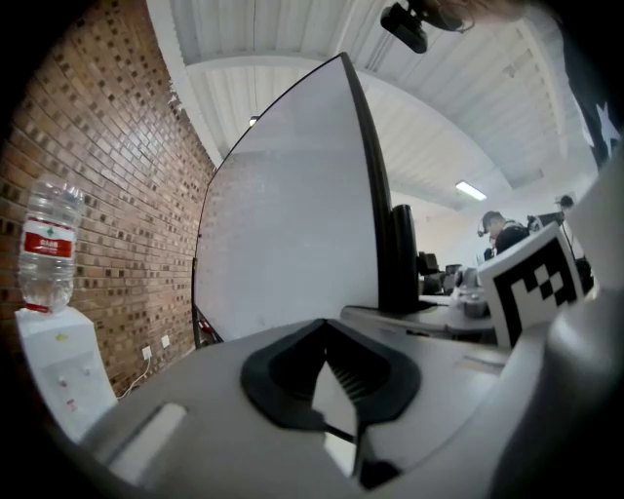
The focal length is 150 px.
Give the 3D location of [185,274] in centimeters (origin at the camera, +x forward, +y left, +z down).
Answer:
(111.2, 123.0, 25.4)

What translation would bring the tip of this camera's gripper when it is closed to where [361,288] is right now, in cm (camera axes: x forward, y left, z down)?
(0.7, -3.0, -1.9)

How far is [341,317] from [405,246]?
0.080 meters

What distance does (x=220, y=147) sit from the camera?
5.107 ft

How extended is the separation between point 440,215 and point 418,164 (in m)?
2.545

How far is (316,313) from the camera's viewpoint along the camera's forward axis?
5.41 inches

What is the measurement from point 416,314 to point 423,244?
15.564 feet

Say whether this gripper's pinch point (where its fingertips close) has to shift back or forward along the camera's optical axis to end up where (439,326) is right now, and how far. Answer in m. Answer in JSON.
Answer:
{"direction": "back", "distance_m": 0.044}

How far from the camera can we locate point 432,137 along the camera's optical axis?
4.304ft

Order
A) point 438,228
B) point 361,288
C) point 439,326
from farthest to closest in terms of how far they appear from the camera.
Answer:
point 438,228
point 361,288
point 439,326

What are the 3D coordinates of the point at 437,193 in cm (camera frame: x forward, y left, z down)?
(254.9, -263.7, -117.9)

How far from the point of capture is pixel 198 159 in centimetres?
110.2

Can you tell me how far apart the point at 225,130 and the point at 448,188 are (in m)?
3.930

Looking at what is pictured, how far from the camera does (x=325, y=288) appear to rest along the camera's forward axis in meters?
0.135

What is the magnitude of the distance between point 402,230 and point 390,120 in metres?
1.969

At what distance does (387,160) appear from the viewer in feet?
6.190

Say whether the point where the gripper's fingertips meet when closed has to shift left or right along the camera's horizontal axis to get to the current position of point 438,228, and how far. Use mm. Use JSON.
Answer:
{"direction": "right", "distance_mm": 3393}

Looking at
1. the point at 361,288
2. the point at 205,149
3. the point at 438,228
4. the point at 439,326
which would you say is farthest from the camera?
the point at 438,228

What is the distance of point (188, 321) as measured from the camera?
1.091 metres

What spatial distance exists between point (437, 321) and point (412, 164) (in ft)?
8.775

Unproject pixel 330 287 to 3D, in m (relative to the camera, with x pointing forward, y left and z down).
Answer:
(0.133, -0.013, 0.037)

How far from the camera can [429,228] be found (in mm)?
3626

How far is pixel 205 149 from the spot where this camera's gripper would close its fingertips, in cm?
192.5

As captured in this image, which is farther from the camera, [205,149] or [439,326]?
[205,149]

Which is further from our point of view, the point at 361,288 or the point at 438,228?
the point at 438,228

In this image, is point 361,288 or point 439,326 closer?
point 439,326

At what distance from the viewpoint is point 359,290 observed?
118 mm
